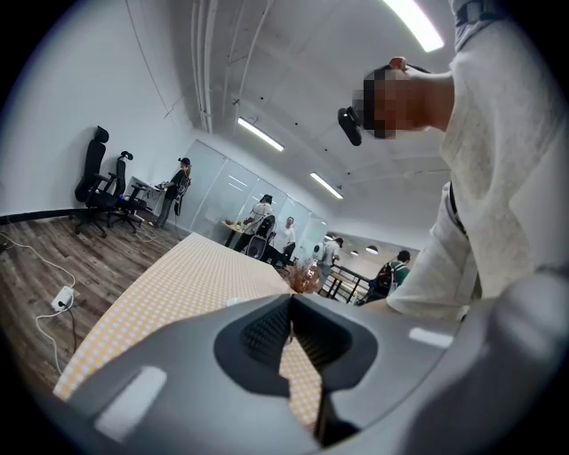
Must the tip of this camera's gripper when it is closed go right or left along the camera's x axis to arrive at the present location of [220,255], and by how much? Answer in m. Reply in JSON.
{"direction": "left", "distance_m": 0.490}

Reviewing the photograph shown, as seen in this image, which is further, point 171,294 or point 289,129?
point 289,129

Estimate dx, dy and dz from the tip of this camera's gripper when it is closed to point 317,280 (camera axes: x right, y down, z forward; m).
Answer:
(0.153, 0.230, 0.558)

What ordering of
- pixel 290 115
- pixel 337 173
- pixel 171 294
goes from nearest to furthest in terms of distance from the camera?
pixel 171 294, pixel 290 115, pixel 337 173

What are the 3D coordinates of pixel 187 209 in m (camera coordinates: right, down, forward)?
(-2.743, -0.475, 3.170)

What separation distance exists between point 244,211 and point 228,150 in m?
1.879

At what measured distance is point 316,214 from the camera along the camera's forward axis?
499.5cm

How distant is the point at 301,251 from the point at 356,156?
11.808 feet

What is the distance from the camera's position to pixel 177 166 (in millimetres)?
2916

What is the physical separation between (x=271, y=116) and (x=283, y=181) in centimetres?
196.9

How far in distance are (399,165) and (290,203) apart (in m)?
3.333

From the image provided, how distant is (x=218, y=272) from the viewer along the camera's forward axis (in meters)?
0.651

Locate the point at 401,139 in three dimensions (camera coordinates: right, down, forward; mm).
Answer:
(2283, -1738, 1917)

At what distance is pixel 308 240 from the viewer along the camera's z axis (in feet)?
16.522

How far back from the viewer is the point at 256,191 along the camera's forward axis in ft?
12.959

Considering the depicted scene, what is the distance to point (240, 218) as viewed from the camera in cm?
384.9

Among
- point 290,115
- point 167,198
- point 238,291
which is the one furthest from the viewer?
point 290,115

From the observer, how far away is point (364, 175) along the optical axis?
3558 mm

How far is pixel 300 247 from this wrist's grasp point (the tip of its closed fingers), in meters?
4.848

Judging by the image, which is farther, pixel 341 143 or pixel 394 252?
pixel 394 252

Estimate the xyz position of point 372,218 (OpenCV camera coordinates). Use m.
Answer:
(2.699, -0.265, 3.812)

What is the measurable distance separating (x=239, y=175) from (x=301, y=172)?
6.871ft

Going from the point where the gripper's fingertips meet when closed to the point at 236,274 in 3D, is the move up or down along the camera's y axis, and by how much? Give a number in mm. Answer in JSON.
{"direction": "down", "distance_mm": 236}

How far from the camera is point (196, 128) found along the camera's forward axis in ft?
9.444

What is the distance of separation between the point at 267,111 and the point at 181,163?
234.2cm

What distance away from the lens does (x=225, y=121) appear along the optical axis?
10.350 feet
